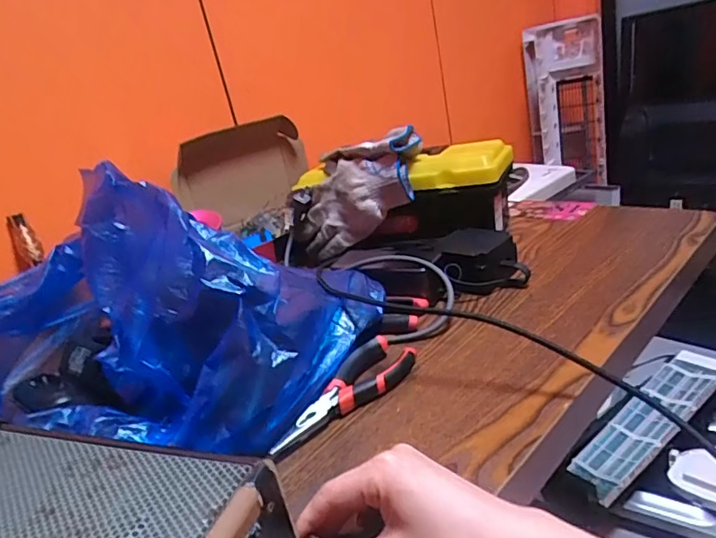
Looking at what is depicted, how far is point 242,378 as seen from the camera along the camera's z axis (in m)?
0.39

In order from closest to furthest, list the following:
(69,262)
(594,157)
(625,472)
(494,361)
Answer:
(494,361)
(69,262)
(625,472)
(594,157)

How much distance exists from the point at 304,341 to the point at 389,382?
0.289 ft

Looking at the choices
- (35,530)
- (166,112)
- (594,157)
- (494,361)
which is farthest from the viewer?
(594,157)

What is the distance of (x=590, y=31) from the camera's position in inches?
41.75

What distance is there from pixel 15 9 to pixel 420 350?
31.60 inches

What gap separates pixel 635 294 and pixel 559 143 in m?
0.90

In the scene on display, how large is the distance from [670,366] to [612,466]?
286 millimetres

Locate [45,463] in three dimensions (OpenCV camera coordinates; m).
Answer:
(-0.180, 0.112, 0.303)

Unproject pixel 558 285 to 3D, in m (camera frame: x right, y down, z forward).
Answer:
(0.215, 0.017, 0.561)

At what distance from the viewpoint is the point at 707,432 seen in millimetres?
1138

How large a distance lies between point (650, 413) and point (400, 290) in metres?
0.80

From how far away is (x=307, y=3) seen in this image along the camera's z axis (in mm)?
591

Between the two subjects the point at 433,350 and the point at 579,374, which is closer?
the point at 579,374

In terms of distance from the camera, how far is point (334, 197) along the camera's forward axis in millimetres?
704

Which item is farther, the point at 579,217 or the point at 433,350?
the point at 579,217

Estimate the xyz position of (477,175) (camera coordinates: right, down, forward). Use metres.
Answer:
(0.142, -0.111, 0.622)

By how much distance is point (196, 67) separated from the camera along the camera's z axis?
2.698ft

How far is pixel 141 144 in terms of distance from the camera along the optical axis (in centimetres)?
97.3

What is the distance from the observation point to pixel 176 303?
1.358 feet

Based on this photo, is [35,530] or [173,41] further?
[173,41]

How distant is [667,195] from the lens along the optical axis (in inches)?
52.08

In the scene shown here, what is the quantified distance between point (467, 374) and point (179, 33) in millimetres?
635
